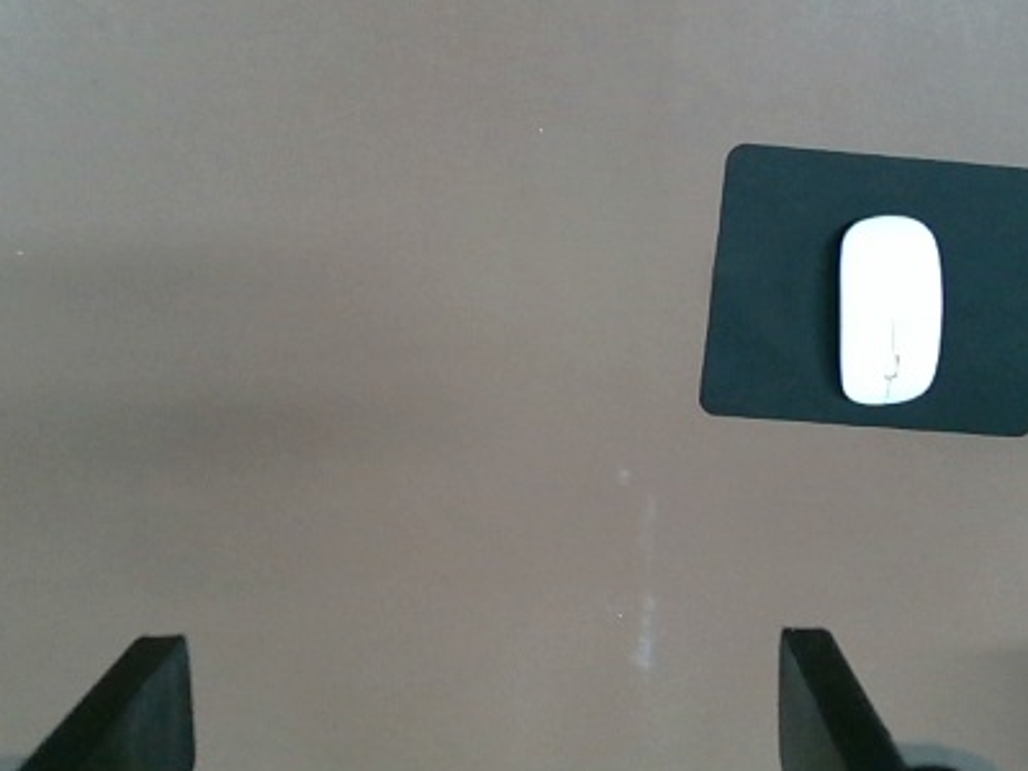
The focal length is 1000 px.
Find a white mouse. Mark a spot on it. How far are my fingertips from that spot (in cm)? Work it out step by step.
Where the fingertips would meet: at (490, 650), depth ≈ 16.4 cm
White mouse: at (890, 250), depth ≈ 56.5 cm
Ahead = object depth - fingertip depth = 56.5 - 16.4 = 40.1 cm
Right of the fingertips ≈ 20.2 cm
Down from the fingertips ≈ -7.5 cm
Distance = √(ahead² + right² + down²) = √(40.1² + 20.2² + (-7.5)²) = 45.5 cm
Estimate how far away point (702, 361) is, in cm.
59.2
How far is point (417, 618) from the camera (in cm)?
62.0
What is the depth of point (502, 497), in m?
0.606
